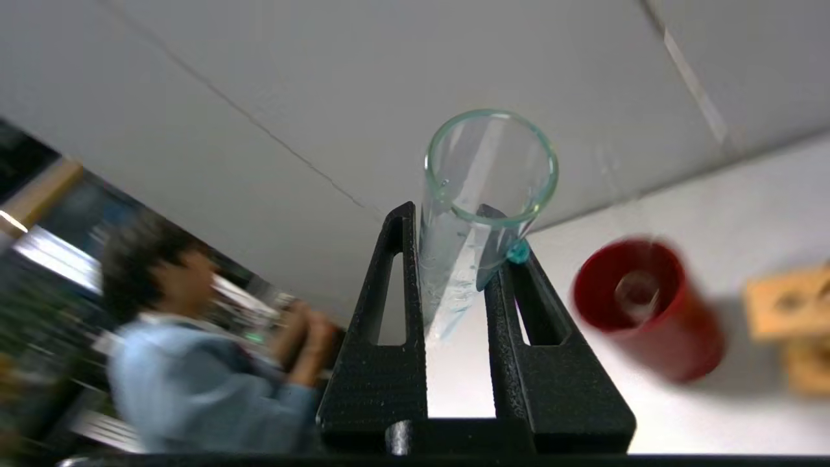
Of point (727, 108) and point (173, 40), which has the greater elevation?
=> It's point (173, 40).
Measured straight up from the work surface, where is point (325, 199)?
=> Its height is 20.4 centimeters.
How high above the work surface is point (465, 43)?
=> It's 25.1 centimeters up.
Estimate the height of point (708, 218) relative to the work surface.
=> Its height is 0.0 centimeters.
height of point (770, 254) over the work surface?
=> It's 0.0 centimeters up.
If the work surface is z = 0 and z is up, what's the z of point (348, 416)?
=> It's 30.1 centimeters up.
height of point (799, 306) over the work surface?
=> Its height is 8.8 centimeters.
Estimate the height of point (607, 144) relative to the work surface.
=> It's 8.2 centimeters up.
